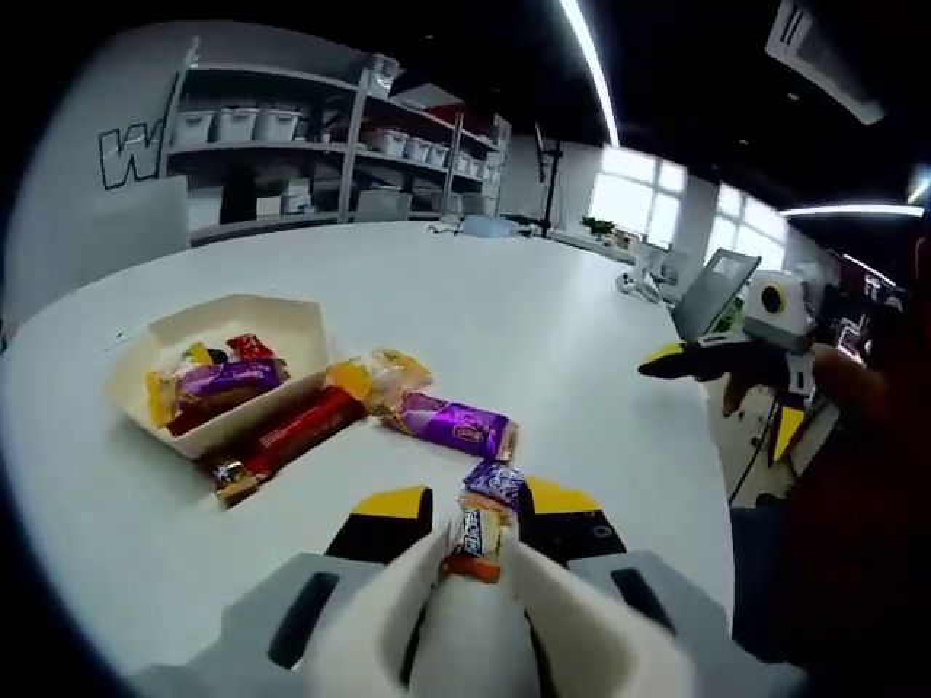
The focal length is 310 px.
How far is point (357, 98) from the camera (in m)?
1.631
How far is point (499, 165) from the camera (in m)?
4.049
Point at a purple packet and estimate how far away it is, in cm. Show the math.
Pixel: (470, 429)
Edge pixels: (395, 408), (514, 442)
Apparent size = sqrt((514 - 395)^2 + (442 - 408)^2) = 124 px
Real size ≈ 7.7 cm
Depth = focal length * real size / apparent size = 310 * 7.7 / 124 = 19.2 cm
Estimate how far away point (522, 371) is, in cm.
27.9
